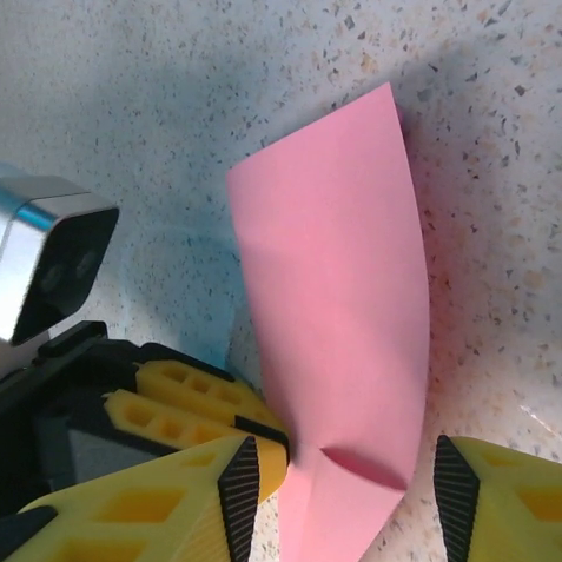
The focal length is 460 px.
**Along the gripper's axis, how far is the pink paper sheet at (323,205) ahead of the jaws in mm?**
The pink paper sheet: 80 millimeters.

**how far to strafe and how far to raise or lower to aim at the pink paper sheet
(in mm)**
Needs 7 millimeters left and 29 millimeters up to point at the pink paper sheet.

